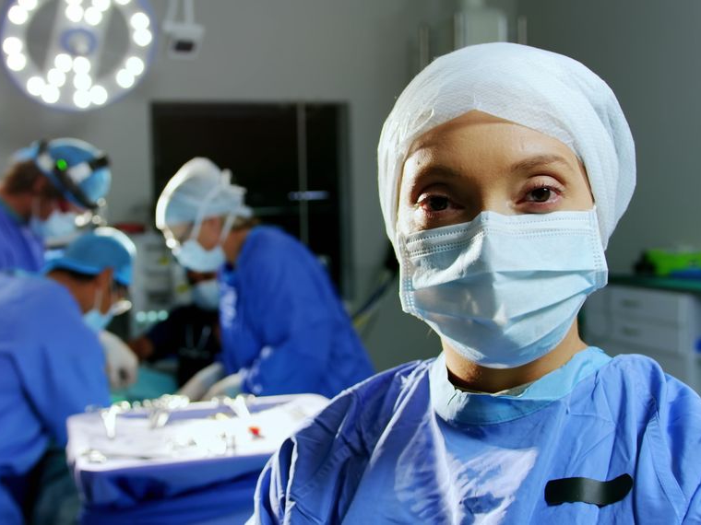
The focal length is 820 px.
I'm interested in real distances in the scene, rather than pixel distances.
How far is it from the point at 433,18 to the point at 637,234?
1.61 meters

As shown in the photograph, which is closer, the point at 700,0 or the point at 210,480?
the point at 210,480

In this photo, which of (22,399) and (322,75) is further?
(322,75)

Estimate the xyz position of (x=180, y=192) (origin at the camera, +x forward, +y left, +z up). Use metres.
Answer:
(2.74, 0.57, 0.24)

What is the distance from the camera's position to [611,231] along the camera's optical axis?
928mm

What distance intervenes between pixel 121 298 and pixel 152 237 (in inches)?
55.6

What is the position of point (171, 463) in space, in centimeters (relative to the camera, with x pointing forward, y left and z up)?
(140, 31, -35)

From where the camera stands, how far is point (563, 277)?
0.89m

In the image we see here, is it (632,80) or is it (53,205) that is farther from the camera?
(632,80)

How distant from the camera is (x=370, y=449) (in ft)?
3.19

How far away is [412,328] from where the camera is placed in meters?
2.10

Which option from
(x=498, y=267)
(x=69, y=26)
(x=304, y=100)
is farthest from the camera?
(x=304, y=100)

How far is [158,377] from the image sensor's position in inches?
128

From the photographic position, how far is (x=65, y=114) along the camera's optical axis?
3874 mm

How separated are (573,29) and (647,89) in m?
0.53

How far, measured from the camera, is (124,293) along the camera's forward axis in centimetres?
248

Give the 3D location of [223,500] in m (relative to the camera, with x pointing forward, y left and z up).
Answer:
(1.47, 0.23, -0.43)

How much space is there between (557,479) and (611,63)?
3271mm

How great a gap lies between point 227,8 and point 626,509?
3.82 m

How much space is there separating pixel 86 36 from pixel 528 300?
2.35 metres

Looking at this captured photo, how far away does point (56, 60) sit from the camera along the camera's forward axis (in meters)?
2.80

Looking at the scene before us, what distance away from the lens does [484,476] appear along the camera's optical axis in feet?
2.82

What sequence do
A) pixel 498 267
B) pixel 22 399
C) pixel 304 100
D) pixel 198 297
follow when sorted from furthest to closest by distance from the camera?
pixel 304 100 → pixel 198 297 → pixel 22 399 → pixel 498 267
